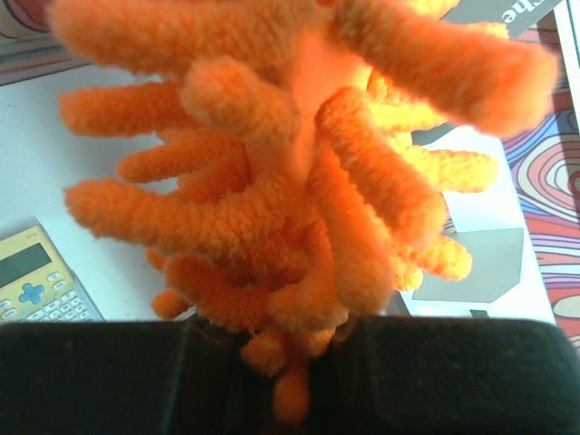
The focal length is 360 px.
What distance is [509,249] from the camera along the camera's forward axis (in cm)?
42.7

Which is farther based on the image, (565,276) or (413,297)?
(565,276)

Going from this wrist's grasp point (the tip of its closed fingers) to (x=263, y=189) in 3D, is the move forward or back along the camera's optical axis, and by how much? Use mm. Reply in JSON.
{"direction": "back", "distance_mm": 73}

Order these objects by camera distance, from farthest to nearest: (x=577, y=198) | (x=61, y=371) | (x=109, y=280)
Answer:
(x=577, y=198) > (x=109, y=280) > (x=61, y=371)

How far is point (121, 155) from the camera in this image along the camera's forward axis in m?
0.45

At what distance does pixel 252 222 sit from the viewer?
77mm

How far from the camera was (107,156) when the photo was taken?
1.423ft

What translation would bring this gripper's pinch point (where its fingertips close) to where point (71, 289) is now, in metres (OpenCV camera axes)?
(-0.227, 0.058, 0.219)

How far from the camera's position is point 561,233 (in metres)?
0.73

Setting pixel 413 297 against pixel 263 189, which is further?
pixel 413 297

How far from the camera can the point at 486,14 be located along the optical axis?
0.21 m

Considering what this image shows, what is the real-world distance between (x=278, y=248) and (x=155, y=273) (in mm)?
414

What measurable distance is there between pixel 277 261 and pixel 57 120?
1.401 feet

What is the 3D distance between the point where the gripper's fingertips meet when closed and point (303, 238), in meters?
0.07

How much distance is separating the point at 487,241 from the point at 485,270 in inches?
2.21

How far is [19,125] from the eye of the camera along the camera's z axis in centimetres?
37.1

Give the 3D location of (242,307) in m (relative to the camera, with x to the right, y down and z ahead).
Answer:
(-0.011, 0.022, 0.085)

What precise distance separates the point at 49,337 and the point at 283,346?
0.06 m

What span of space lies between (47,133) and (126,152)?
0.09 metres

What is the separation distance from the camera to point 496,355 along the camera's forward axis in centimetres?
3.2

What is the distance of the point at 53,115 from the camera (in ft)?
1.30

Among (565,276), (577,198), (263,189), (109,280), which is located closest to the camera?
(263,189)

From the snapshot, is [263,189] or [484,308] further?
[484,308]

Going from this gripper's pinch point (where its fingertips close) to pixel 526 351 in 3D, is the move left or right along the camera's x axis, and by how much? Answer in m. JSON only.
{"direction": "right", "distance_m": 0.023}

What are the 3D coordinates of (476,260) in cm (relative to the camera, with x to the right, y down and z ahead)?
(23.0, 5.4, 43.8)

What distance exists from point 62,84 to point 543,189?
0.83 meters

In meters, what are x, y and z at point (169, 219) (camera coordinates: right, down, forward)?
(-0.025, 0.001, 0.072)
